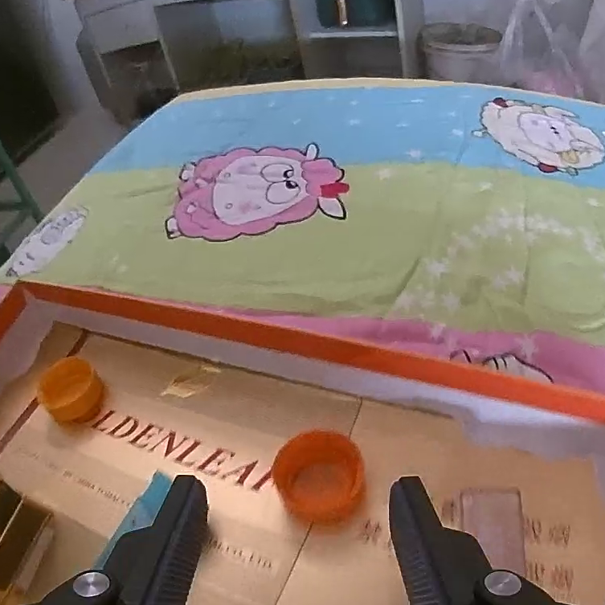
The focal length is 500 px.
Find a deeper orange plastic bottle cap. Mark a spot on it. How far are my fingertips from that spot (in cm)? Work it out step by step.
Where the fingertips would meet: pixel (306, 496), depth ≈ 12.9 cm
Deeper orange plastic bottle cap: pixel (319, 474), depth ≈ 16.8 cm
Ahead = object depth - fingertip depth = 16.8 - 12.9 = 3.9 cm
Right of the fingertips ≈ 0.5 cm
Down from the fingertips ≈ 0.3 cm
Total distance = √(ahead² + right² + down²) = √(3.9² + 0.5² + 0.3²) = 3.9 cm
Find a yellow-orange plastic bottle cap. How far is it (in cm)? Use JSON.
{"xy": [69, 389], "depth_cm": 20.6}
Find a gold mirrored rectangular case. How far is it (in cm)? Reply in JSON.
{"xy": [10, 545], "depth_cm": 15.7}
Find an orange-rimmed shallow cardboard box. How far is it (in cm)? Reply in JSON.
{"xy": [343, 350], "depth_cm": 17.0}
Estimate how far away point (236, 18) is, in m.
1.531
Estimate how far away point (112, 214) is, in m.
0.315
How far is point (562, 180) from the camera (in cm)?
25.4
